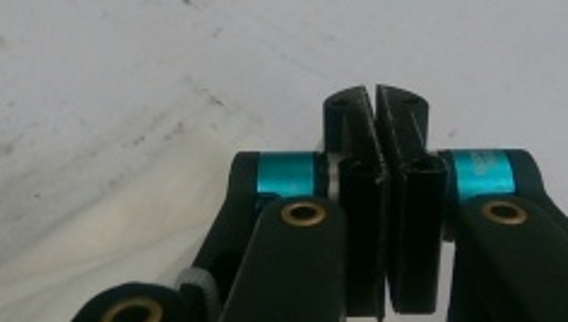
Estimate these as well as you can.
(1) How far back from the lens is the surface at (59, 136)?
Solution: About 23.2 centimetres from the camera.
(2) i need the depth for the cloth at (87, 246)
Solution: Estimated at 19.8 centimetres.
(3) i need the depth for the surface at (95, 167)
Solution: 21.9 centimetres, roughly.
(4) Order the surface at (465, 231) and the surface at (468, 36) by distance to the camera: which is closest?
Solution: That's the surface at (465, 231).
